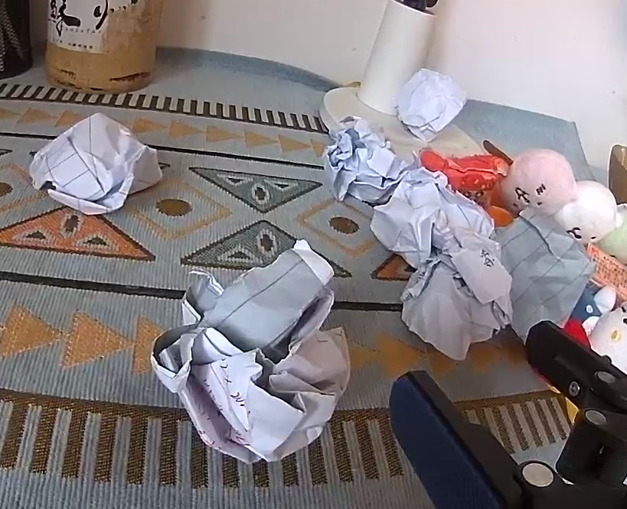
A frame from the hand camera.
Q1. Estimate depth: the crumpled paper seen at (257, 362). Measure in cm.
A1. 12.4

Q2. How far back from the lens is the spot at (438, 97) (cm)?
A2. 35.7

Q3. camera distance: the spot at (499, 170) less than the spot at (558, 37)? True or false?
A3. true

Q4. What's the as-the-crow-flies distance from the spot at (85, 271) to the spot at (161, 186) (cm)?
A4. 8.2

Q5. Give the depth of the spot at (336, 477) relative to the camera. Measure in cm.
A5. 15.7

